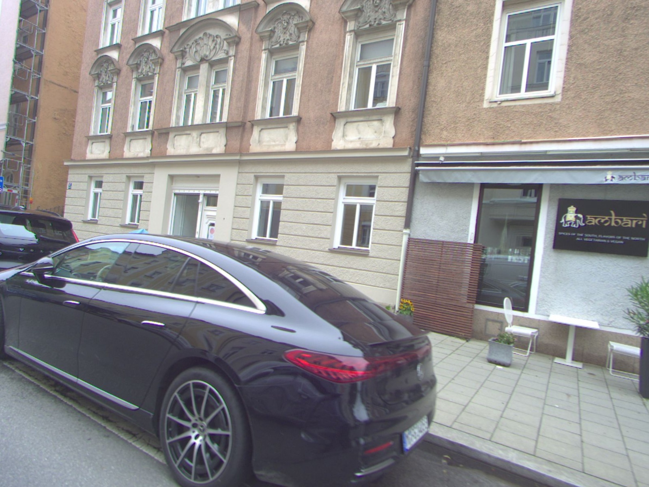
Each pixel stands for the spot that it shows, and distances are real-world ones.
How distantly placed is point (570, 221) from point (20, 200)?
69.2 ft

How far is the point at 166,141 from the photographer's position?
1351cm

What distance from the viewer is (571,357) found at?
707 centimetres

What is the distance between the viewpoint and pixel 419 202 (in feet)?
29.5

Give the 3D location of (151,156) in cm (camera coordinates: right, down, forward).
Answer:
(-613, -294, 1392)

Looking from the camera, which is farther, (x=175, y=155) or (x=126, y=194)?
(x=126, y=194)

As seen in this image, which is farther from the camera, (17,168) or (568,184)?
(17,168)

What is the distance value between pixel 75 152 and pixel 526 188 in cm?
1704

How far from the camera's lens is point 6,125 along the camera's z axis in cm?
1723

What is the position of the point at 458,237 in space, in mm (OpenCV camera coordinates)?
(2805, -121, 8569)

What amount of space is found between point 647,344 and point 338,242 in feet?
20.5

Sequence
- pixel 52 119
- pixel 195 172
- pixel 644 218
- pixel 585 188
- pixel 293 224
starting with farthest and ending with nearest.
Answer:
pixel 52 119 → pixel 195 172 → pixel 293 224 → pixel 585 188 → pixel 644 218

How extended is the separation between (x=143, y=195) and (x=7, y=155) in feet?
38.2

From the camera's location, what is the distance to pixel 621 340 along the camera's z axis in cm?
707

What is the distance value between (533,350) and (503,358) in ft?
5.73

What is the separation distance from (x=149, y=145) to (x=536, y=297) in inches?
502

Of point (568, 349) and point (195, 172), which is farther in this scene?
point (195, 172)

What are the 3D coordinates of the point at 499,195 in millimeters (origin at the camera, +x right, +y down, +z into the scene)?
(4590, -1227, 10822)

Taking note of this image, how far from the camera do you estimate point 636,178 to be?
271 inches

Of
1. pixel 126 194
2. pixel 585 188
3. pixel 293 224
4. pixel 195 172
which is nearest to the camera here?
pixel 585 188

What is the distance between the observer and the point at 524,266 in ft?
26.1

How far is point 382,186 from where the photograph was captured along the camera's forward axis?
31.1 feet

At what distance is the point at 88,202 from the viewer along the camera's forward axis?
633 inches
